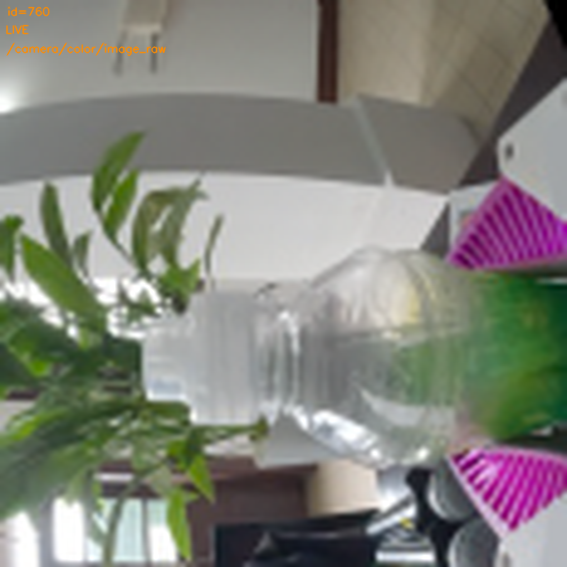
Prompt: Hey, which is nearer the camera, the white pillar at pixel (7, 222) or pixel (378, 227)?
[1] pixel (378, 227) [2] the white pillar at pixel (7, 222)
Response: [2]

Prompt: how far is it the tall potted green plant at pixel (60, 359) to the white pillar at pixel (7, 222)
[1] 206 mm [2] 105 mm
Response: [1]

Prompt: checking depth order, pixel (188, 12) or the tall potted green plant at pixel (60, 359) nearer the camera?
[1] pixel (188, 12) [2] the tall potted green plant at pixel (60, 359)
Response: [2]

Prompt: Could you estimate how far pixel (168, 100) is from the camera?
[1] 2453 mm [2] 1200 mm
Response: [2]

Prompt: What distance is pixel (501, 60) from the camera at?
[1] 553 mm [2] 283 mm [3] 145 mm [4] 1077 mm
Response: [4]

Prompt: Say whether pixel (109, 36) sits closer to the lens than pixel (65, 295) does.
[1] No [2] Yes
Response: [1]

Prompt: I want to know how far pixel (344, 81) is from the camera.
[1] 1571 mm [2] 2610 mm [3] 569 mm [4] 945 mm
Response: [2]

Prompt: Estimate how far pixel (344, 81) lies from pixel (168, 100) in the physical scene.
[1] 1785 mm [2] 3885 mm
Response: [1]

